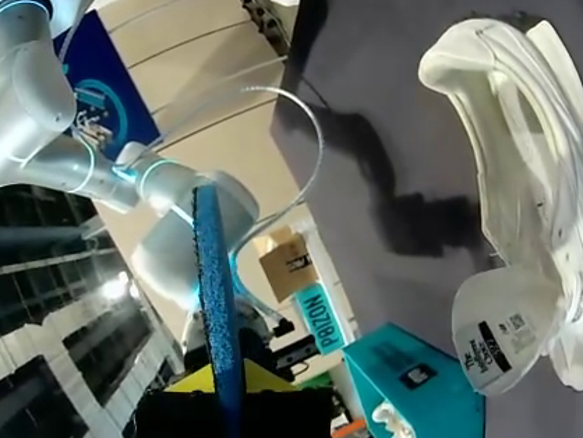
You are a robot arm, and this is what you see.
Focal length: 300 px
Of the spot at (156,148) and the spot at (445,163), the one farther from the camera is the spot at (156,148).
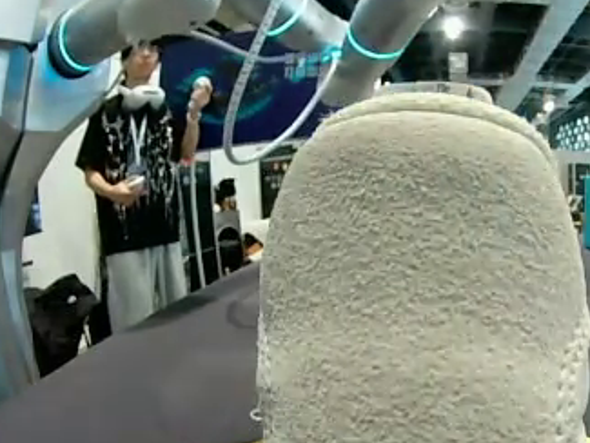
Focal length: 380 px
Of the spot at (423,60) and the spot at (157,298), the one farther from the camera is the spot at (423,60).
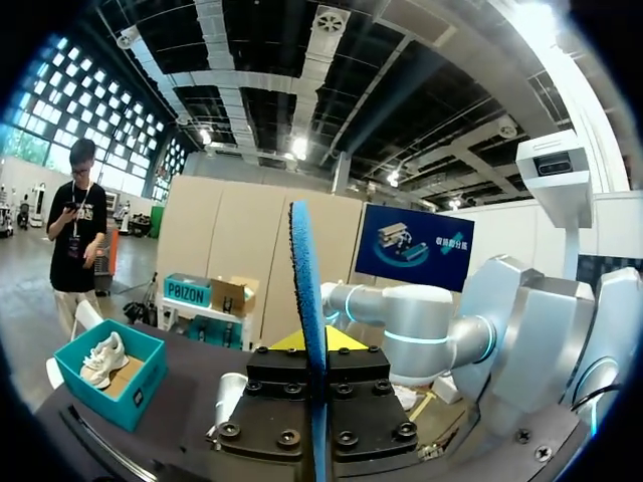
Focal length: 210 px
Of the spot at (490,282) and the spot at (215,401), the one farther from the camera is the spot at (215,401).
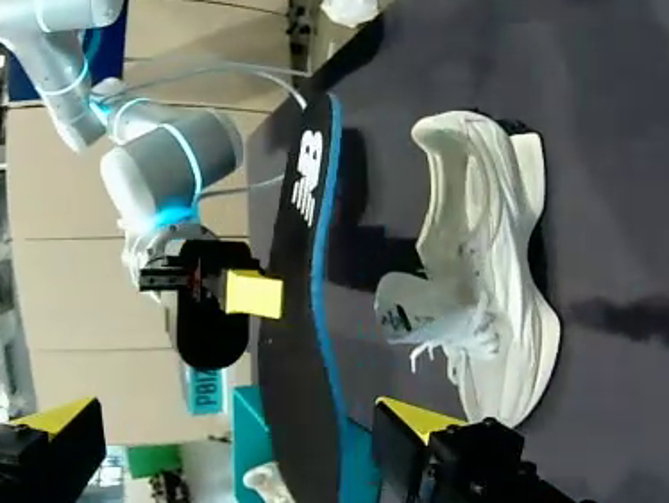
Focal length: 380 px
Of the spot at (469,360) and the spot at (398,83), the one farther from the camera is the spot at (398,83).
